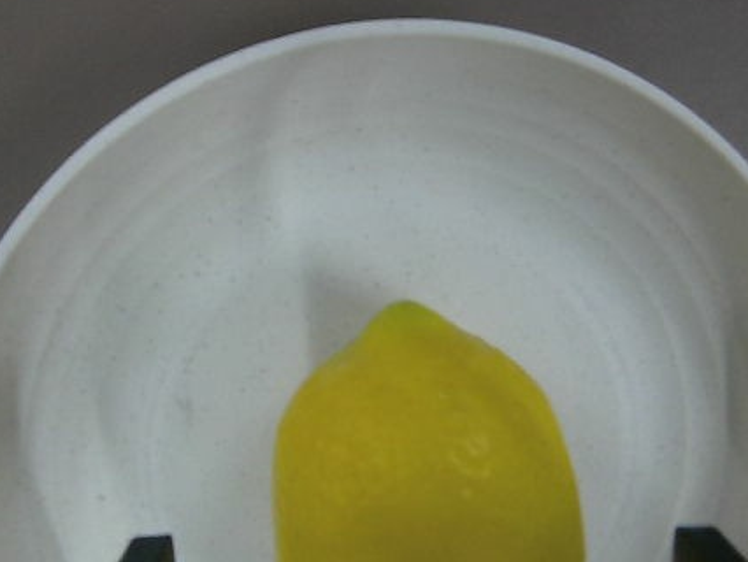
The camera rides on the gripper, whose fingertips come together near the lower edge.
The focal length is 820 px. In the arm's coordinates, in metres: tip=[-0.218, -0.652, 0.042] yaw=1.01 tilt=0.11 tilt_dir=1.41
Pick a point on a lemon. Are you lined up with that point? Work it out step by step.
Lemon: pixel (431, 540)
Spot straight below the gripper: (418, 548)
Offset right in the picture ≈ -0.002 m
Offset up in the picture ≈ 0.012 m
Picture right, in the arm's axes = (cos(yaw), sin(yaw)) = (cos(1.01), sin(1.01)) = (0.532, 0.847)
Picture up, in the arm's axes = (-sin(yaw), cos(yaw)) = (-0.847, 0.532)
Move = offset right × picture right + offset up × picture up = -0.002 × (0.532, 0.847) + 0.012 × (-0.847, 0.532) = (-0.011, 0.005) m
Goal = tip + move = (-0.218, -0.652) + (-0.011, 0.005) = (-0.229, -0.647) m
Distance to move = √((-0.011)² + 0.005²) = 0.012 m
Lined up (within 0.02 m)? 0.012 < 0.02, so yes
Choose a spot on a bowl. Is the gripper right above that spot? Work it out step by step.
Bowl: pixel (485, 174)
Spot straight below the gripper: (418, 548)
Offset right in the picture ≈ 0.022 m
Offset up in the picture ≈ 0.074 m
Picture right, in the arm's axes = (cos(yaw), sin(yaw)) = (cos(1.01), sin(1.01)) = (0.532, 0.847)
Picture up, in the arm's axes = (-sin(yaw), cos(yaw)) = (-0.847, 0.532)
Move = offset right × picture right + offset up × picture up = 0.022 × (0.532, 0.847) + 0.074 × (-0.847, 0.532) = (-0.051, 0.058) m
Goal = tip + move = (-0.218, -0.652) + (-0.051, 0.058) = (-0.269, -0.594) m
Distance to move = √((-0.051)² + 0.058²) = 0.077 m
Lined up (within 0.02 m)? 0.077 ≥ 0.02, so no
